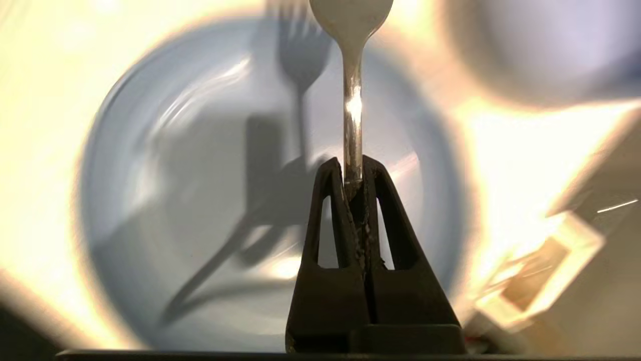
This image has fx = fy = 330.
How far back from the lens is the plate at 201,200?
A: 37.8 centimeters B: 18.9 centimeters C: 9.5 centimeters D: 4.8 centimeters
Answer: B
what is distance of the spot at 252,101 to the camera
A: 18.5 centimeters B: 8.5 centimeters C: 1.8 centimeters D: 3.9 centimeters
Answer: A
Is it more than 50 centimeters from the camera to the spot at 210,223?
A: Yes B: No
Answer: B
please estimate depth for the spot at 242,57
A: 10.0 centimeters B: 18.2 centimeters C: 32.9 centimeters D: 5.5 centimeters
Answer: B
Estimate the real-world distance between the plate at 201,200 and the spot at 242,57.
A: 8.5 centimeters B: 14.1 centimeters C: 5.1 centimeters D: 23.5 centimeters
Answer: A
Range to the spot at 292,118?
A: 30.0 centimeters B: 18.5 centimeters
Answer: B
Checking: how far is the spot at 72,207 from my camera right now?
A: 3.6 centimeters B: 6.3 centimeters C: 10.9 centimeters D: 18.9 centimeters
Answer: D
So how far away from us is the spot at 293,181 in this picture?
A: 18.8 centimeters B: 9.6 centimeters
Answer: A
